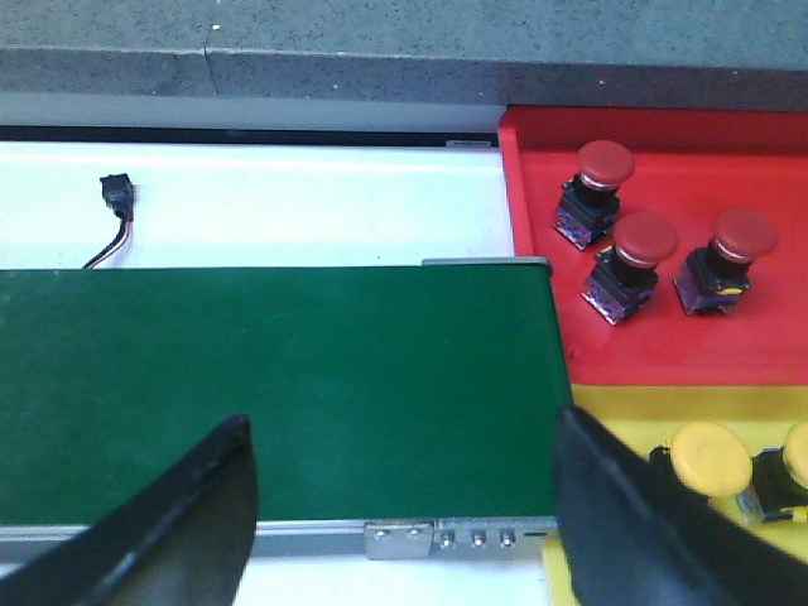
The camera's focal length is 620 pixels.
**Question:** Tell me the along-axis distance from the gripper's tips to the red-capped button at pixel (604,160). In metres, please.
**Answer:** About 0.316 metres, forward only.

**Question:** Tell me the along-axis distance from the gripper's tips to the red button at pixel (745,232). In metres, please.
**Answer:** About 0.267 metres, forward only.

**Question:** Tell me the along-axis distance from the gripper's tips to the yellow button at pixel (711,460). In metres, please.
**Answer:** About 0.155 metres, forward only.

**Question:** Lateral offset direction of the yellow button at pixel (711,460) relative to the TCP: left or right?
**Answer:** Right!

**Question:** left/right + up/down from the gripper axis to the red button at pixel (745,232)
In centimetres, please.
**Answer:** To line the gripper up with the red button at pixel (745,232) in its own frame, it should move 20.2 centimetres right and 3.0 centimetres down.

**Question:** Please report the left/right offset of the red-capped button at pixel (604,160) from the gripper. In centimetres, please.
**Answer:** Something like 12.8 centimetres right.

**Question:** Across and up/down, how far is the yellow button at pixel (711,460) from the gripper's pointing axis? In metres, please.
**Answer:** Move the gripper 0.145 metres right and 0.111 metres down.

